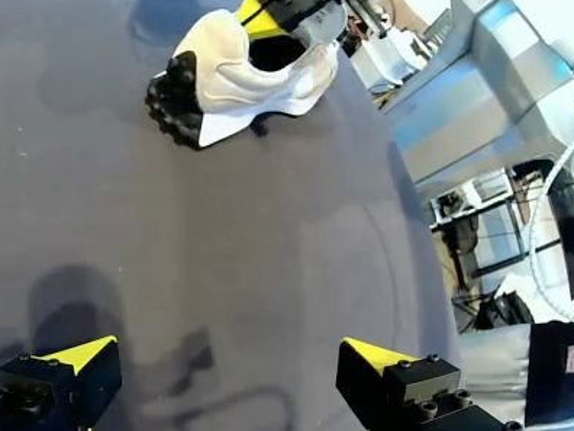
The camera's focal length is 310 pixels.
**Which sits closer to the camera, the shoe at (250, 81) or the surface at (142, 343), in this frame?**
Closer: the surface at (142, 343)

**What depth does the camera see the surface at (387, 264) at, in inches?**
The camera is 15.1 in from the surface at (387, 264).

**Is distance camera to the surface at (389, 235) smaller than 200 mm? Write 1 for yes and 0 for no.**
0

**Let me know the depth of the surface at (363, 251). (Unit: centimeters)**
It's 36.3 cm away.

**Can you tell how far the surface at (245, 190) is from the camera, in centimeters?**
It's about 29.3 cm away.

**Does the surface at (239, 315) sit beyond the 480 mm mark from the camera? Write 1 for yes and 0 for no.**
0

